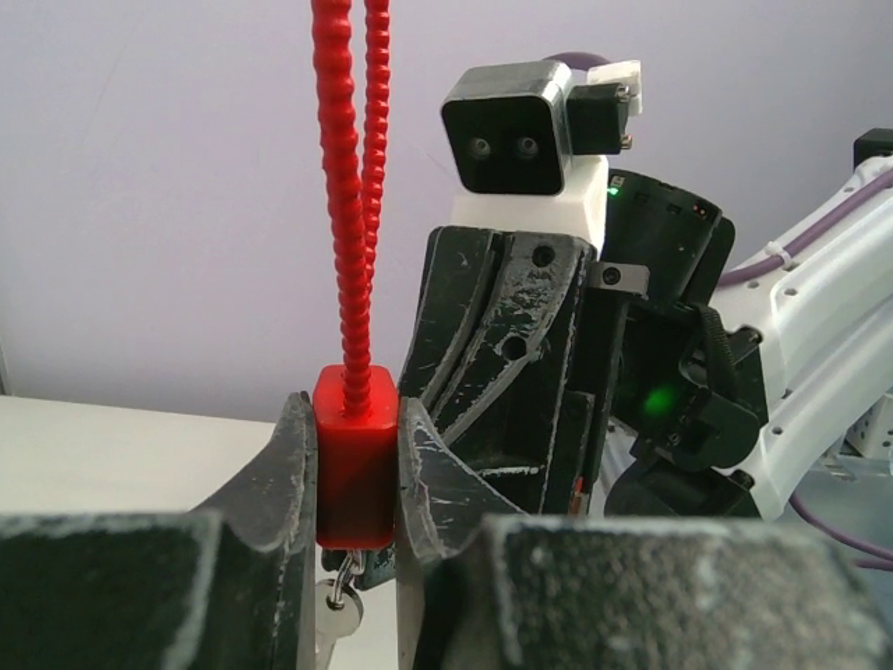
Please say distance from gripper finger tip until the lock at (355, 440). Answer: 2.9 cm
